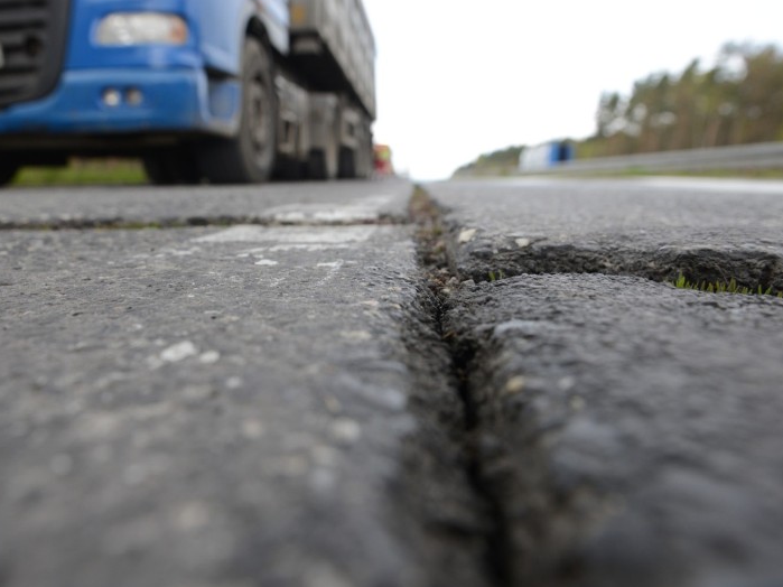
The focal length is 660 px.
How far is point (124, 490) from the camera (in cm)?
89.8
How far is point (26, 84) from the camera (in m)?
3.719
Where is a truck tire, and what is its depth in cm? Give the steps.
Position in the image: (251, 126)
Edges: (234, 183), (264, 46)
Apparent size = sqrt((264 - 234)**2 + (183 - 46)**2) = 140 px
Physical size ~ 100.6 cm
Depth = focal length * physical size / apparent size = 660 * 100.6 / 140 = 474.3 cm
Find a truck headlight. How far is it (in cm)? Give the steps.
Position in the image: (141, 29)
Edges: (96, 30), (188, 28)
Apparent size = sqrt((188 - 96)**2 + (30 - 28)**2) = 92 px
Physical size ~ 49.8 cm
Depth = focal length * physical size / apparent size = 660 * 49.8 / 92 = 357.3 cm
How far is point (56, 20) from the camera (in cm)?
356.9
